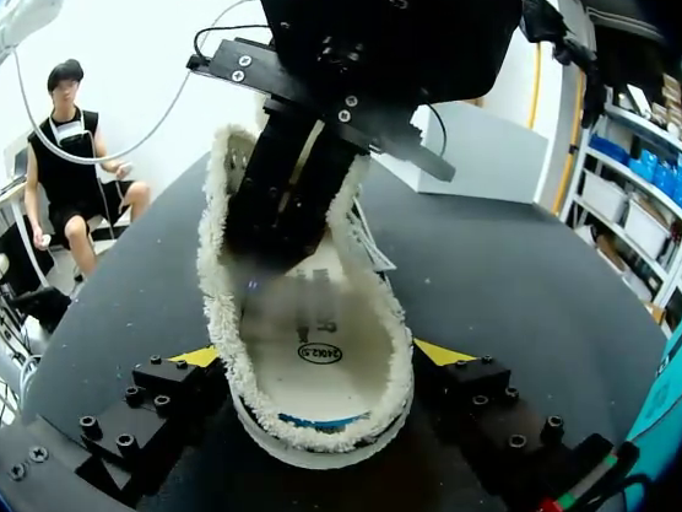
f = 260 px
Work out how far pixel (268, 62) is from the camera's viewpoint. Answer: about 7.5 cm
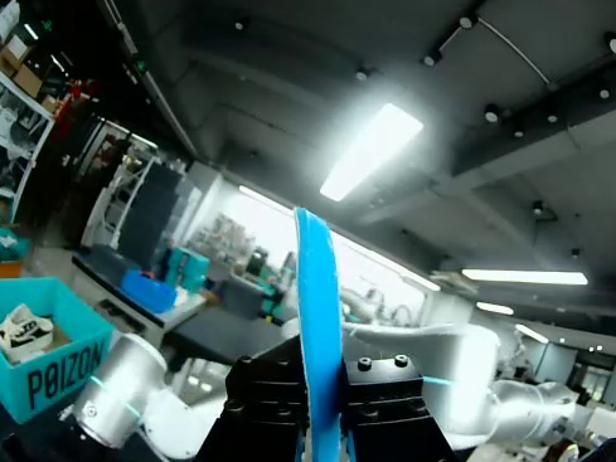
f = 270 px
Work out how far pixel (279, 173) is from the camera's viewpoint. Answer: about 495.8 cm
